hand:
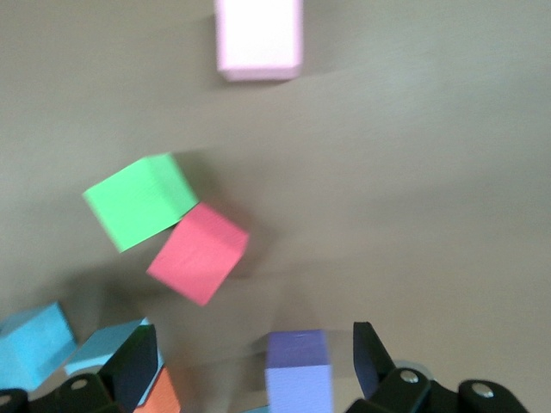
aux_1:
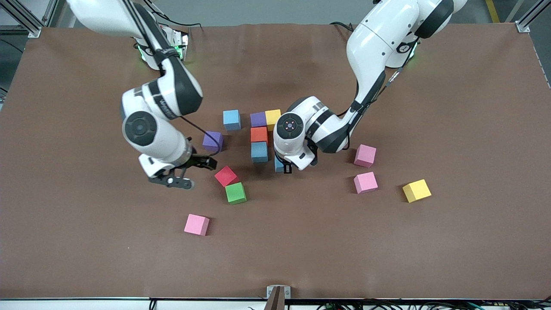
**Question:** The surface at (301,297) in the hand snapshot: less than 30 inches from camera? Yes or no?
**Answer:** Yes

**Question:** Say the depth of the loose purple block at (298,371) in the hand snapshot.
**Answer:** 12.3 inches

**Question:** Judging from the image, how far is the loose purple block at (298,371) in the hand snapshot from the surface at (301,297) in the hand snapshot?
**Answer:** 2.9 inches

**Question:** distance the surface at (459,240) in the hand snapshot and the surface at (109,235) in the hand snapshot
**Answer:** 14.4 inches

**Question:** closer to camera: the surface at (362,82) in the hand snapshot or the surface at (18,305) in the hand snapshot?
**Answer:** The surface at (362,82) in the hand snapshot

